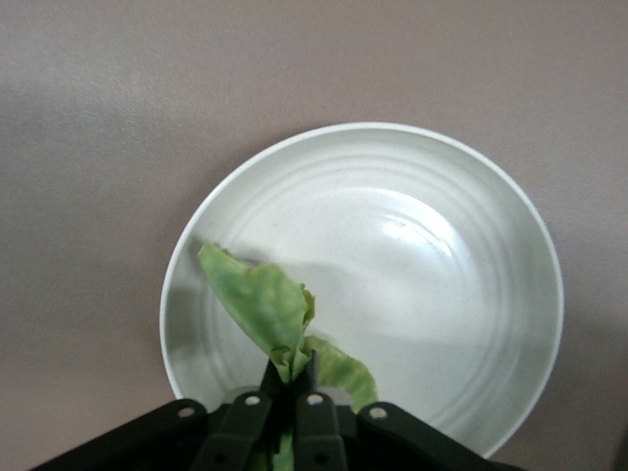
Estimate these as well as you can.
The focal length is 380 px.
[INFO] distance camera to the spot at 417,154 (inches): 7.0
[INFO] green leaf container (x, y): not in view
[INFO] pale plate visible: yes
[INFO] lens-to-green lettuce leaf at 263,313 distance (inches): 5.9
